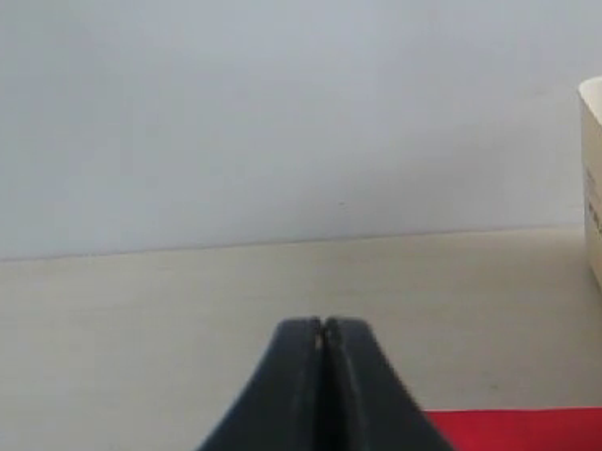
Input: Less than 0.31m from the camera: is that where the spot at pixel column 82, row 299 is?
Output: No
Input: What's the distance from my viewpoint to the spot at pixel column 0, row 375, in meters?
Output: 0.566m
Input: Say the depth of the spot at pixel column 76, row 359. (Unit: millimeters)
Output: 575mm
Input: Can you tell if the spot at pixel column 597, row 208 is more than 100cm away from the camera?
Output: No
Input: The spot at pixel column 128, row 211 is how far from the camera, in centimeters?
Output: 71.9cm
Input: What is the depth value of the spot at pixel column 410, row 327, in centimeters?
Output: 56.3cm
